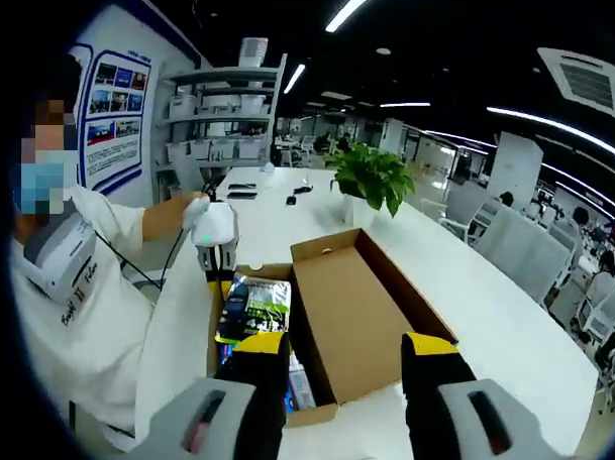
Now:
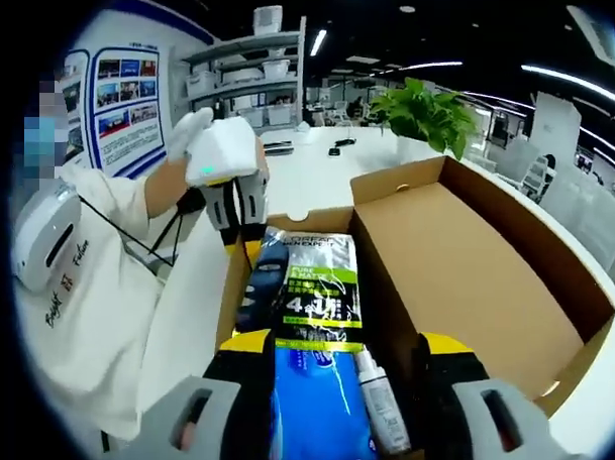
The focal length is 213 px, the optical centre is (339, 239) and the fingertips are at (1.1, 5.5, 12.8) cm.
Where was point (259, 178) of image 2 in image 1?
[233, 241]
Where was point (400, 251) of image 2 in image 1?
[314, 296]
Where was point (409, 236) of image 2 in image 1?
[322, 287]
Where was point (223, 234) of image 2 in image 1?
[207, 274]
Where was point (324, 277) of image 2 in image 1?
[269, 308]
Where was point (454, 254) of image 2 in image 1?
[348, 300]
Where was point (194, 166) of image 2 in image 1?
[198, 234]
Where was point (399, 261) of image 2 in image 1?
[316, 303]
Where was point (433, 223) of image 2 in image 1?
[340, 279]
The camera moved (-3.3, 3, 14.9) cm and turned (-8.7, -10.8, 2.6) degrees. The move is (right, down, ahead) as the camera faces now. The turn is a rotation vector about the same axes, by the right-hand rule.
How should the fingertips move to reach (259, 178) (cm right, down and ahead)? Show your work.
Match in image 1: (233, 241)
Lens distortion: too large to triangulate
Estimated depth ≈ 21.7 cm
Right of the camera ≈ -8.9 cm
Down from the camera ≈ -6.8 cm
From the fingertips = (right, down, depth) - fingertips = (-8.9, -6.8, 21.7) - (1.1, 5.5, 12.8) = (-10.0, -12.3, 8.9) cm
Between the fingers? no
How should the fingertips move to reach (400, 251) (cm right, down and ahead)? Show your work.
Match in image 1: (314, 296)
Lens distortion: small
Without the rotation = (314, 296) rotated by (8.7, 10.8, -2.6) degrees = (356, 262)
Disparity in x = 356 - 400 = -44 px
Pixels from centre = 356 - 339 = 17 px
Depth = (focal length · move right - pixels from centre · move ahead) / disparity = (213 · (-3.3) - 17 · 14.9) / (-44) = (-702.9 - 253.3) / (-44) = -956.2 / (-44) = 21.7 cm
Right of the camera ≈ 6.4 cm
Down from the camera ≈ 1.3 cm
From the fingertips = (right, down, depth) - fingertips = (6.4, 1.3, 21.7) - (1.1, 5.5, 12.8) = (5.3, -4.2, 8.9) cm
Between the fingers? no
